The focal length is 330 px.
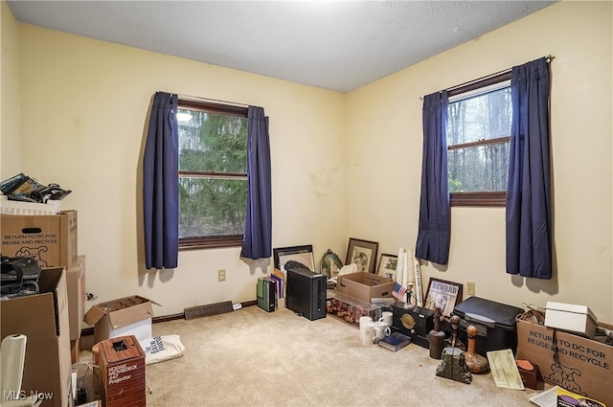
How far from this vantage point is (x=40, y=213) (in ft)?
6.36

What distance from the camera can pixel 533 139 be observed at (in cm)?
241

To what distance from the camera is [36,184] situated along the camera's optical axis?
2.01 metres

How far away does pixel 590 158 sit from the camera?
2232 millimetres

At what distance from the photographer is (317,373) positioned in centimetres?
221

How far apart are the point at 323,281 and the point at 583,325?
6.29 feet

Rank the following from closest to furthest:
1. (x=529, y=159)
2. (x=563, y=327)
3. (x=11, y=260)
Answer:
(x=11, y=260) < (x=563, y=327) < (x=529, y=159)

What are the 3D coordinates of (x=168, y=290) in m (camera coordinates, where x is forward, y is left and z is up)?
(3.21, 1.33, -0.84)

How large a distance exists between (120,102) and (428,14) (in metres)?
2.65

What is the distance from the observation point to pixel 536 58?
2461 mm

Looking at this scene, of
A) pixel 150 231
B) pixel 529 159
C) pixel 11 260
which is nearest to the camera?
pixel 11 260

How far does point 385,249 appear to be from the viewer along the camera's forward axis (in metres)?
3.78

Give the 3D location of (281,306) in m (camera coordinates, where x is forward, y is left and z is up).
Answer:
(3.51, 0.27, -1.08)

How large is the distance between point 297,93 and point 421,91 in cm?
141

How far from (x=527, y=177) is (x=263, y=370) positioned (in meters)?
2.31

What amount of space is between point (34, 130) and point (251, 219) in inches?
76.4

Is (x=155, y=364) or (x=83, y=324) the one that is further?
(x=83, y=324)

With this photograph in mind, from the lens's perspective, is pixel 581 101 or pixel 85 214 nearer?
pixel 581 101

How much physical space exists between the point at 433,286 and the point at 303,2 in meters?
2.66

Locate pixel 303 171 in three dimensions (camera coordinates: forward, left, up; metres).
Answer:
(4.01, 0.04, 0.38)

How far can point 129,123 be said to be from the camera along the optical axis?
3.02 m

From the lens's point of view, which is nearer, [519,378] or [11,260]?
[11,260]

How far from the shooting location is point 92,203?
288cm
